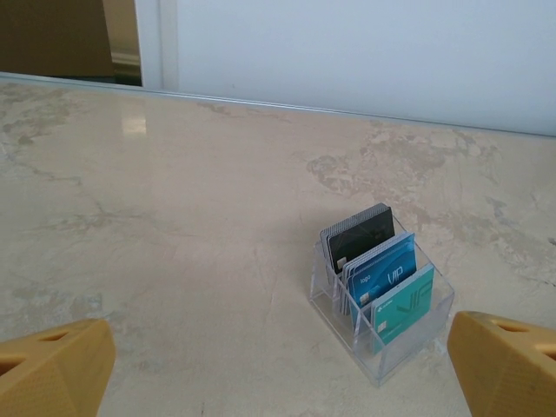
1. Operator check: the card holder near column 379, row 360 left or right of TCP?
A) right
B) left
A
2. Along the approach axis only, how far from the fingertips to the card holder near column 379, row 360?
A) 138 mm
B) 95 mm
A
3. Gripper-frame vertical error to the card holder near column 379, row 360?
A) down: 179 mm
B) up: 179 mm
A
